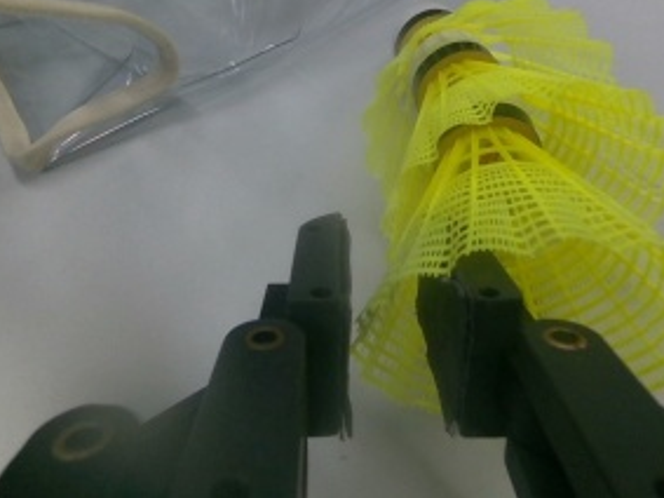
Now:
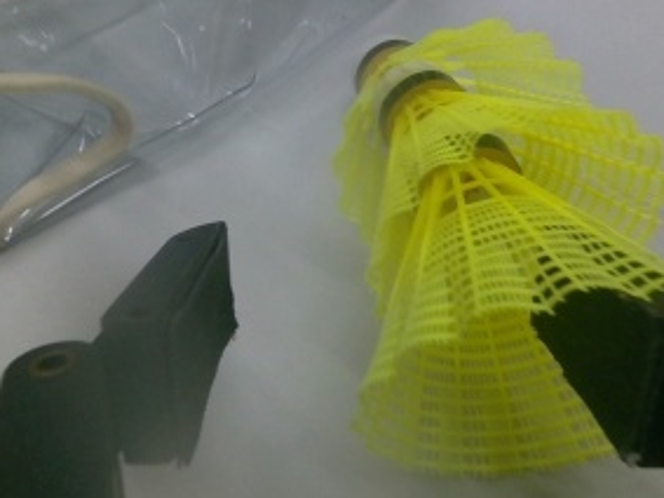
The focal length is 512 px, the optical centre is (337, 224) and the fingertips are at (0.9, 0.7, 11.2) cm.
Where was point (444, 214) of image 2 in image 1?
[458, 173]
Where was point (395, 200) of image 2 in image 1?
[415, 156]
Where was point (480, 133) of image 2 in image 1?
[501, 99]
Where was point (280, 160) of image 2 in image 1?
[313, 115]
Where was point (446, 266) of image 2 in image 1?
[450, 215]
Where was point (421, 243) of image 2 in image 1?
[432, 196]
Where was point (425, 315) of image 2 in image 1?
[423, 254]
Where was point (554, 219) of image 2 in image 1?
[556, 183]
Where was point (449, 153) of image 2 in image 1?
[470, 115]
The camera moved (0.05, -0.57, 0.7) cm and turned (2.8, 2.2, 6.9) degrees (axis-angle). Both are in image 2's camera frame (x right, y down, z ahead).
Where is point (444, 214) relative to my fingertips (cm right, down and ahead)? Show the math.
In image 1: (458, 173)
Lens distortion: small
Without the rotation = (458, 173) rotated by (-2.8, -2.2, -6.9) degrees = (432, 186)
Disparity in y = 186 − 214 = -28 px
Pixels from centre = 186 − 224 = -38 px
Depth = (focal length × move down − pixels from centre × move ahead) / disparity = (512 × (-0.57) − (-38) × 0.7) / (-28) = (-291.84 − (-26.6)) / (-28) = -265.24 / (-28) = 9.5 cm
Right of the camera = (x − centre x) × depth / focal length = (444 − 337) × 9.5 / 512 = 2.0 cm
Down from the camera = (y − centre y) × depth / focal length = (214 − 224) × 9.5 / 512 = -0.2 cm
From the fingertips = (right, down, depth) − fingertips = (2.0, -0.2, 9.5) − (0.9, 0.7, 11.2) = (1.1, -0.9, -1.7) cm
If I closed now, would that point be between the fingertips? maybe
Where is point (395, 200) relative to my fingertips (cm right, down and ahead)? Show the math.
In image 1: (415, 156)
Lens distortion: small
Without the rotation = (415, 156) rotated by (-2.8, -2.2, -6.9) degrees = (388, 174)
Disparity in y = 174 − 200 = -26 px
Pixels from centre = 174 − 224 = -50 px
Depth = (focal length × move down − pixels from centre × move ahead) / disparity = (512 × (-0.57) − (-50) × 0.7) / (-26) = (-291.84 − (-35)) / (-26) = -256.84 / (-26) = 9.9 cm
Right of the camera = (x − centre x) × depth / focal length = (395 − 337) × 9.9 / 512 = 1.1 cm
Down from the camera = (y − centre y) × depth / focal length = (200 − 224) × 9.9 / 512 = -0.5 cm
From the fingertips = (right, down, depth) − fingertips = (1.1, -0.5, 9.9) − (0.9, 0.7, 11.2) = (0.2, -1.2, -1.3) cm
If I closed now, would that point be between the fingertips? maybe
